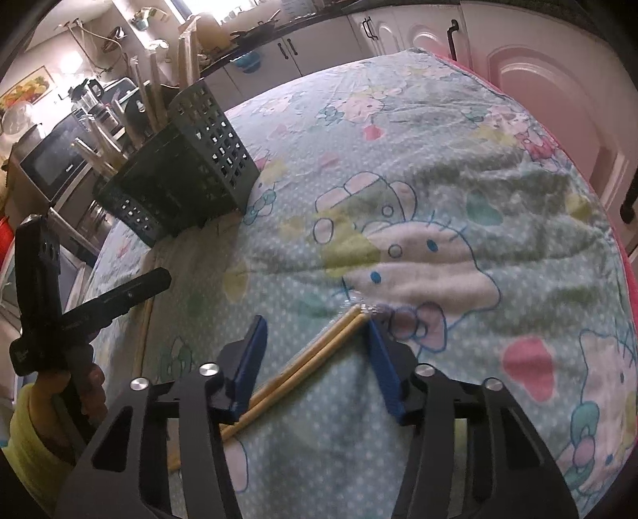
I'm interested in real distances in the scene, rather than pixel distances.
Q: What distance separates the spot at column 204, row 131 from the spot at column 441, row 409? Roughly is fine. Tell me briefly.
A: 23 cm or so.
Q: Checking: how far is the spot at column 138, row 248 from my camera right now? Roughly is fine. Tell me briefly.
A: 29 cm, roughly.
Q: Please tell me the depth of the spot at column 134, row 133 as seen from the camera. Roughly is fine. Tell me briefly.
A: Roughly 19 cm from the viewpoint.
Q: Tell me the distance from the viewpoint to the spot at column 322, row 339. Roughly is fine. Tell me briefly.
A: The depth is 12 cm.
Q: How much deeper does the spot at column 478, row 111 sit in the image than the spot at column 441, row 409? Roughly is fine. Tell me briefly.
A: The spot at column 478, row 111 sits 11 cm further back.
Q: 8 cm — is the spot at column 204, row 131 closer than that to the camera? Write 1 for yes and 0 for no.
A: 0
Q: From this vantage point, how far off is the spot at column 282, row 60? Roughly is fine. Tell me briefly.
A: 111 cm, roughly.
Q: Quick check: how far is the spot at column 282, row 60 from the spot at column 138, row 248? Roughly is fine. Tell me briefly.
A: Roughly 147 cm in a straight line.
